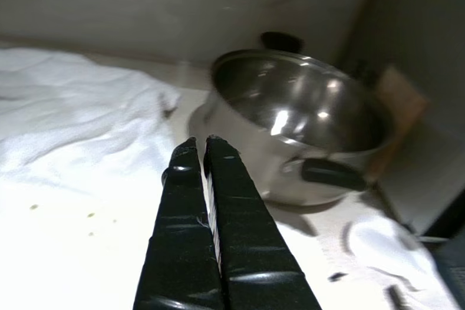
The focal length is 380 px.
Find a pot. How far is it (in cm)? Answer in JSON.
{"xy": [305, 124], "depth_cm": 59.0}
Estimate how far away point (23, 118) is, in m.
0.500
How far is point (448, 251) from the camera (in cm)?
46.0
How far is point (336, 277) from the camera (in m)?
0.449
